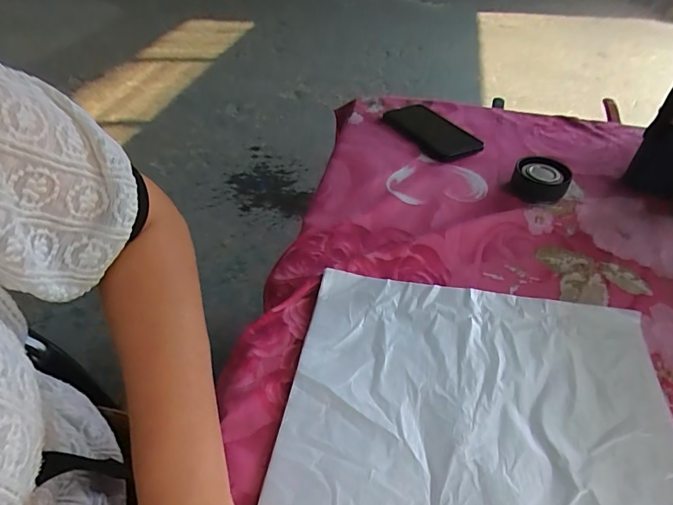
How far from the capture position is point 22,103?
241 millimetres

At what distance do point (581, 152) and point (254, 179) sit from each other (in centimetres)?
109.9

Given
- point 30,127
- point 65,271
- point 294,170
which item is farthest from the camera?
point 294,170

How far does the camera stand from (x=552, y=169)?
1.785ft

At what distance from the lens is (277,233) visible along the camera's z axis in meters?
1.353

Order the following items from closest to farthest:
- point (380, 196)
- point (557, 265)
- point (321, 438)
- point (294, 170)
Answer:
1. point (321, 438)
2. point (557, 265)
3. point (380, 196)
4. point (294, 170)

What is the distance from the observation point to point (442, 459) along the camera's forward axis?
1.083 ft

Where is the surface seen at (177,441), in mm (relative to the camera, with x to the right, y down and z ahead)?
(-97, 116, 273)

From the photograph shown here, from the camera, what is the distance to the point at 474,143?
0.621 metres

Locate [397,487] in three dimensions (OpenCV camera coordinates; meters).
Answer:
(0.043, 0.167, 0.317)

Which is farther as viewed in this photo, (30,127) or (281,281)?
(281,281)

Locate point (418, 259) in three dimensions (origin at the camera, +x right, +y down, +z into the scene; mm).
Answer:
(88, 8, 477)

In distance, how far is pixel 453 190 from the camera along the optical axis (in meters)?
0.579

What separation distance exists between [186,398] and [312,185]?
1249 millimetres

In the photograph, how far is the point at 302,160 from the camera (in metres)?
1.540

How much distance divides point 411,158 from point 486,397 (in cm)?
36.0

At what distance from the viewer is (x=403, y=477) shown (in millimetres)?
322

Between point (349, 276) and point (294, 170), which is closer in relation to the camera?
point (349, 276)

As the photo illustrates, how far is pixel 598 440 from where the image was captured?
1.116ft

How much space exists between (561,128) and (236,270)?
0.858 metres

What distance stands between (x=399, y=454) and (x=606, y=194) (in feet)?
1.511

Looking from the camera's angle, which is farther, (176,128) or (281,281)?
(176,128)

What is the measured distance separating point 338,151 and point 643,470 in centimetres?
49.2
